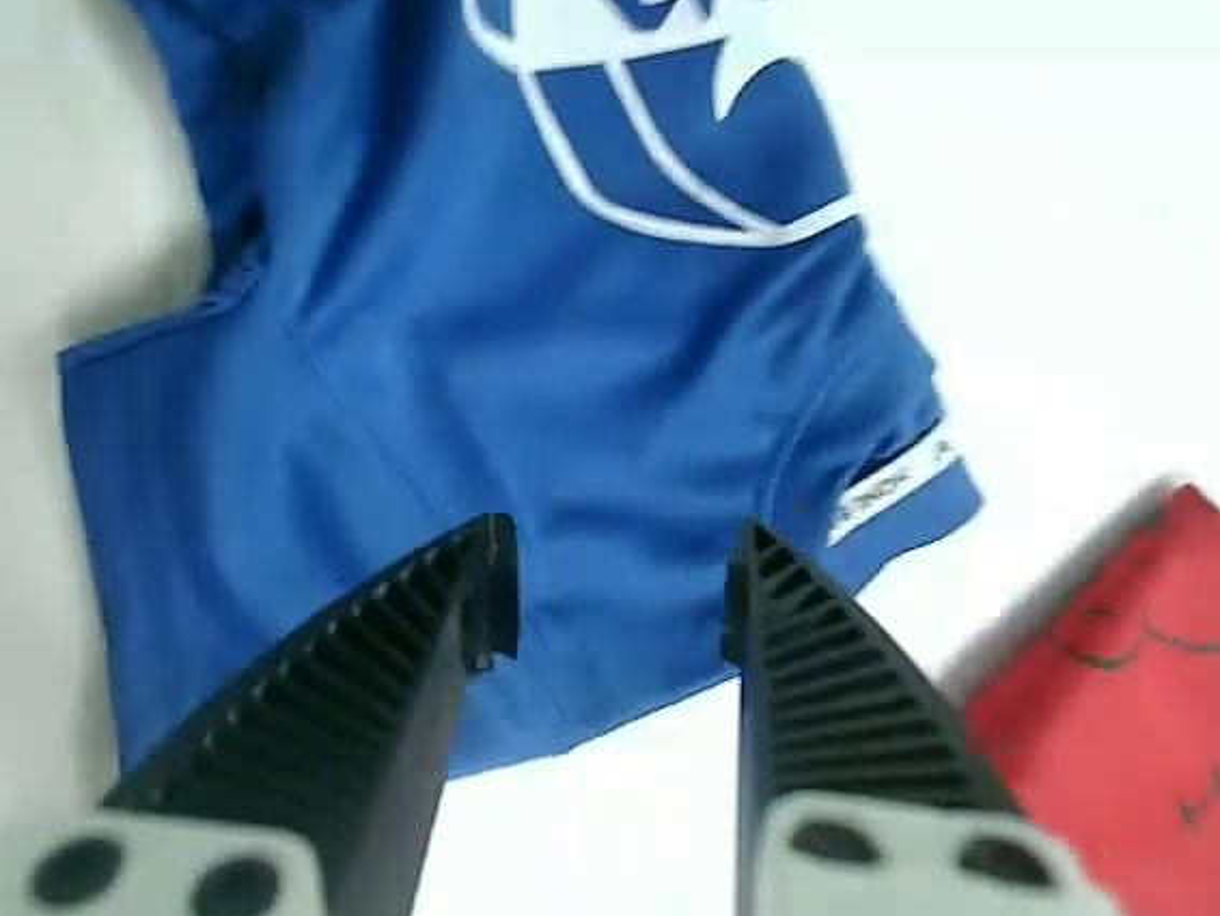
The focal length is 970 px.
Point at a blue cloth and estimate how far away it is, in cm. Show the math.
Location: (544, 274)
Opposite edges: (110, 334), (905, 324)
Apparent span = sqrt((905 - 110)^2 + (334 - 324)^2) = 795 px
Physical span: about 18.4 cm
Distance = focal length * physical span / apparent span = 970 * 18.4 / 795 = 22.5 cm
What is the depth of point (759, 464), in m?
0.24
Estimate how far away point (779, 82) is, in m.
0.23
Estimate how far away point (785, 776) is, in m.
0.09
